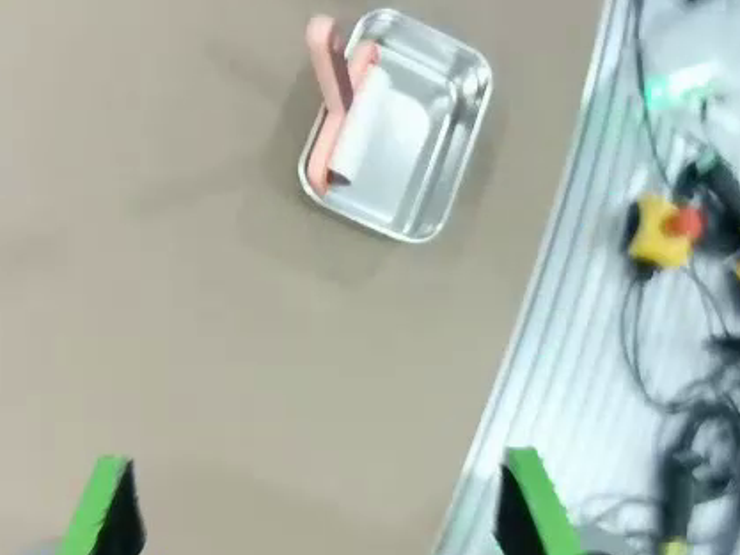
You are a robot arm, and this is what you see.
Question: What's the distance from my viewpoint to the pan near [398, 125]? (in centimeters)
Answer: 56.9 centimeters

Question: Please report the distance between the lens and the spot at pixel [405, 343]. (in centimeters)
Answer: 55.6 centimeters

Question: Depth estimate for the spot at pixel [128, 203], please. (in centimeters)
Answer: 49.6 centimeters

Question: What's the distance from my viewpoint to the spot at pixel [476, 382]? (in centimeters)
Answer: 57.3 centimeters

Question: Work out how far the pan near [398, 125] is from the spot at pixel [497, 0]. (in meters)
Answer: 0.188 meters

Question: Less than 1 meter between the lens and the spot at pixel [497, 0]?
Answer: yes

